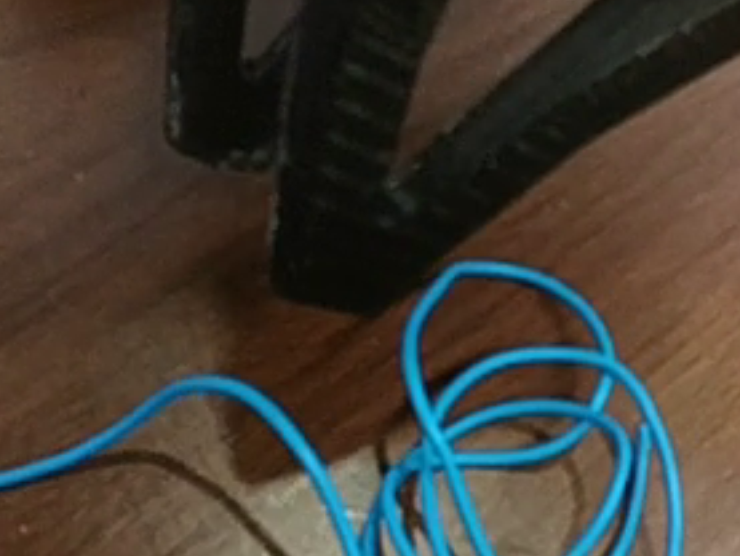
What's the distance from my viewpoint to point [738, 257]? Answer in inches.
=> ~6.3 in.
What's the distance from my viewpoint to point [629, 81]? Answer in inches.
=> ~3.6 in.
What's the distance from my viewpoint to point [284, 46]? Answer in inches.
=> ~5.3 in.
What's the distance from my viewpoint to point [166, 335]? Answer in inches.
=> ~5.4 in.
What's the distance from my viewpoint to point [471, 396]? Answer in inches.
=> ~5.4 in.
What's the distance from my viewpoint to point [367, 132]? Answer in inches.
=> ~3.4 in.
